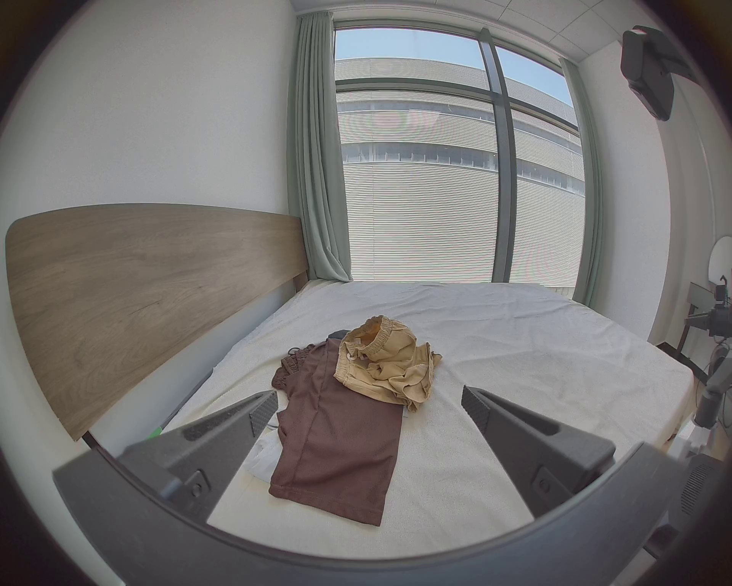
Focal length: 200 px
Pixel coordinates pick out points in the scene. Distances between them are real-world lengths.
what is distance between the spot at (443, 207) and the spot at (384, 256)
Roughly 2.0 ft.
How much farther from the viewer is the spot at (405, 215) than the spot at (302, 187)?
Roughly 0.7 ft.
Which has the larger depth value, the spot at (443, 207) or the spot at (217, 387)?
The spot at (443, 207).
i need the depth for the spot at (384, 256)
Roughly 5.0 ft.
